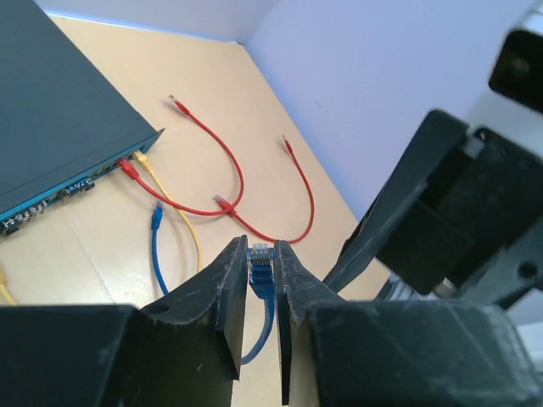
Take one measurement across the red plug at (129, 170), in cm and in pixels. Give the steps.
Actual span ≈ 3.1 cm
Edge pixels: (120, 159), (136, 178)
Span in pixels = sqrt((136 - 120)^2 + (178 - 159)^2) = 25 px
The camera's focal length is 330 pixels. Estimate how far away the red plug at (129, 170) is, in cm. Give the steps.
Depth = focal length * actual span / span in pixels = 330 * 3.1 / 25 = 40.9 cm
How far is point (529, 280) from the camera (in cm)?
14.7
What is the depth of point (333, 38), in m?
0.755
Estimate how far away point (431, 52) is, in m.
0.660
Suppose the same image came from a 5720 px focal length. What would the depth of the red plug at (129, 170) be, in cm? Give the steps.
Depth = focal length * actual span / span in pixels = 5720 * 3.1 / 25 = 709.3 cm
